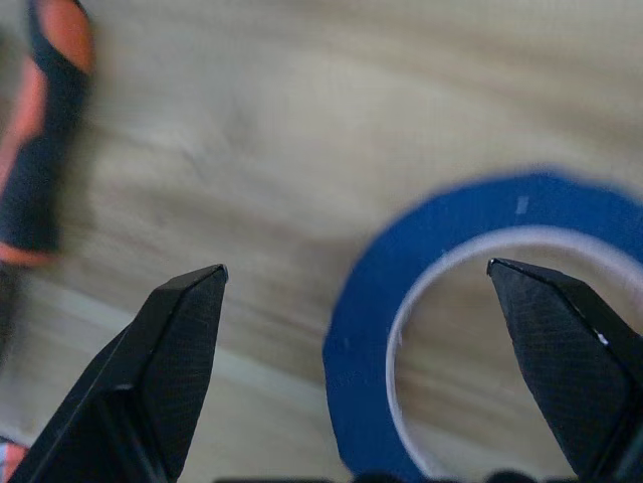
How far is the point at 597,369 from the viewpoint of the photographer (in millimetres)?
66

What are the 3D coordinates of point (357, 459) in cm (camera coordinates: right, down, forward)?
(1.3, 6.9, 12.5)

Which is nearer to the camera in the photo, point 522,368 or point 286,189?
point 522,368

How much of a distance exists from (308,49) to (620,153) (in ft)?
0.336

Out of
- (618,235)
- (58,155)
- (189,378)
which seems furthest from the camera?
(58,155)

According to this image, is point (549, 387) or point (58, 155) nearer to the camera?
point (549, 387)

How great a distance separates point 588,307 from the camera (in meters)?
0.073

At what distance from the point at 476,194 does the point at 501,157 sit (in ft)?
0.044

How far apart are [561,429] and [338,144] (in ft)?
0.319

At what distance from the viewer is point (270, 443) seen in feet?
0.429

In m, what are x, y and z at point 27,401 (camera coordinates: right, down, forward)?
(-0.110, 0.061, 0.150)

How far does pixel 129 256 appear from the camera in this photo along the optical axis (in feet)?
0.472

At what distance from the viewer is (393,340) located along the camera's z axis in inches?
4.93

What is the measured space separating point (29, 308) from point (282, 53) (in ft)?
0.436

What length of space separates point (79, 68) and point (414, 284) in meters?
0.140

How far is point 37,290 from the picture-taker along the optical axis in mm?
148

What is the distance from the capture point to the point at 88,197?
0.476ft

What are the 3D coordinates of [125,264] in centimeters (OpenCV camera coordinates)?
(-7.0, 0.8, 14.4)

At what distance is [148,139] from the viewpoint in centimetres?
14.3

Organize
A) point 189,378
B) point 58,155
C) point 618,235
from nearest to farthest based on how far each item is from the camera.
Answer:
point 189,378 → point 618,235 → point 58,155

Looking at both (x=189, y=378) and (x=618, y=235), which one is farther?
(x=618, y=235)

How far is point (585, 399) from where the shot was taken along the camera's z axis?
0.226ft

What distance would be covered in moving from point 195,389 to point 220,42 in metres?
0.117
